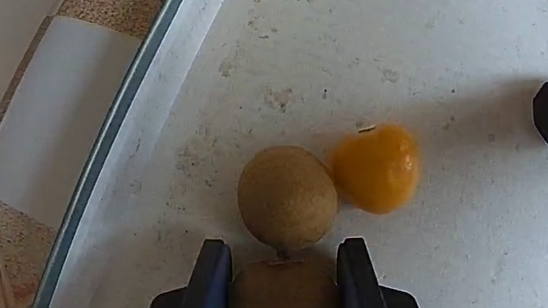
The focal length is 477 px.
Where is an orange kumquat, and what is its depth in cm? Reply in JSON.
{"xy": [377, 167], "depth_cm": 11.6}
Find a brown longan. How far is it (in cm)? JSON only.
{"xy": [285, 306], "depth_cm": 10.5}
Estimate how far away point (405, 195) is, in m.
0.12
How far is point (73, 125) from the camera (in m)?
0.14
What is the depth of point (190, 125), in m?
0.14
